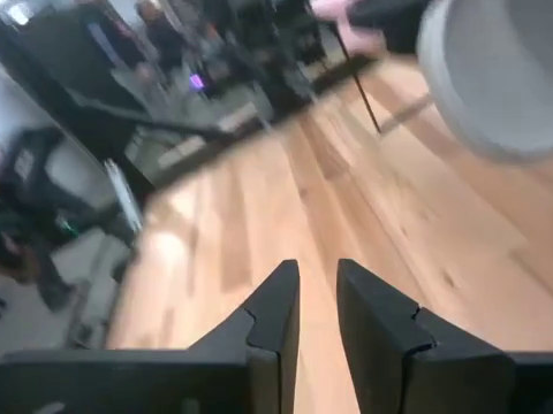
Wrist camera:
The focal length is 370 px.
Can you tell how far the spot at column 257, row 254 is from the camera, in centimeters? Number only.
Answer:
48
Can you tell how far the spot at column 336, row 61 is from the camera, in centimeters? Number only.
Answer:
80
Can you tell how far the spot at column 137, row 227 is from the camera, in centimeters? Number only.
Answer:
73
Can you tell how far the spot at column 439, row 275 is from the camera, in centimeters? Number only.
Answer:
33
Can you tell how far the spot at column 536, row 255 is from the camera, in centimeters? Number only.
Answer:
30
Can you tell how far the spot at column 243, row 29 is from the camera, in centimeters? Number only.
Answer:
55
